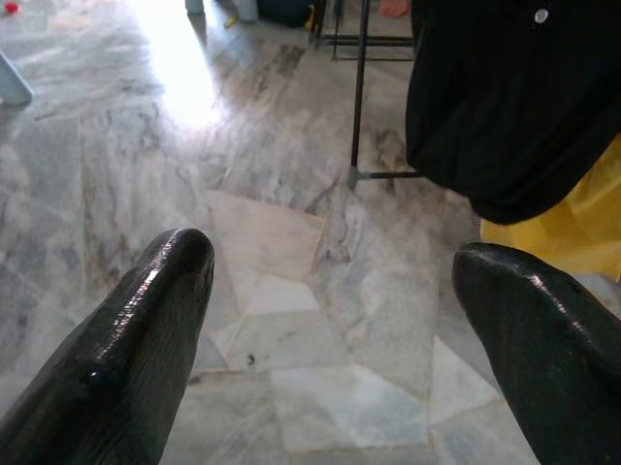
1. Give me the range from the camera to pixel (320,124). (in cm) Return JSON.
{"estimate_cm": 128.9}
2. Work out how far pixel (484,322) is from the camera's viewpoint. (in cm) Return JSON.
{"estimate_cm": 8.9}
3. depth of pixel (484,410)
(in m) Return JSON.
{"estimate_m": 0.773}
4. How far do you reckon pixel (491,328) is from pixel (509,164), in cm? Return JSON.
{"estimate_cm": 54.2}
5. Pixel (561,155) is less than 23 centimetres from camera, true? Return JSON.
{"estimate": false}
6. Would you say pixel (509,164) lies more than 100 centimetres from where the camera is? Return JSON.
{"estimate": false}
